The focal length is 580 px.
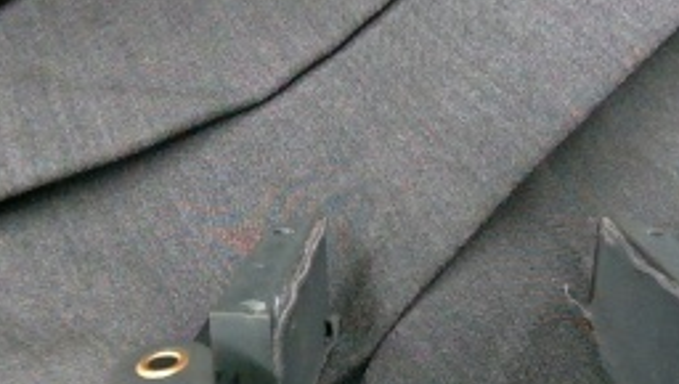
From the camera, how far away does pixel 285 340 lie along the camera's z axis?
0.236ft

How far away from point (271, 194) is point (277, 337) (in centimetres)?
6.1

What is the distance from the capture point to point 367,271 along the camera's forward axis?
0.354 feet

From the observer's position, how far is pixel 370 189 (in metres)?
0.119

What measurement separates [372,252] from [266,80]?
2.37 inches

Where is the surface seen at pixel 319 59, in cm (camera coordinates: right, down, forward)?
(-0.5, -3.4, 15.1)

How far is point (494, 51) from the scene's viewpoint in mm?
132

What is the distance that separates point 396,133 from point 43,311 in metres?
0.081

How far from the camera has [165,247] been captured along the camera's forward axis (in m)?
0.127

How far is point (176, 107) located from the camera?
14.9 centimetres

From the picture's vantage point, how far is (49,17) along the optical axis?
18.0 cm

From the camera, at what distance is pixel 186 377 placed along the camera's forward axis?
6.4 centimetres

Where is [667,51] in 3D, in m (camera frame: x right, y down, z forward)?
(0.080, -0.035, 0.134)

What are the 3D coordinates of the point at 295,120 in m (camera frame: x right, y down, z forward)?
(-0.010, -0.017, 0.138)

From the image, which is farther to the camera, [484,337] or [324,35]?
[324,35]

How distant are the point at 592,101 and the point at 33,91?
0.143 m

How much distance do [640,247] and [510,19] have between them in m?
0.077

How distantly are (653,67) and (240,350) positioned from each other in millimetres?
117

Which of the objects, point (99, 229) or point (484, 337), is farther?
point (99, 229)

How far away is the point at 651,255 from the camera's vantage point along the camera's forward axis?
7.6 cm

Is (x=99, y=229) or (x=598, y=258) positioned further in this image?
(x=99, y=229)
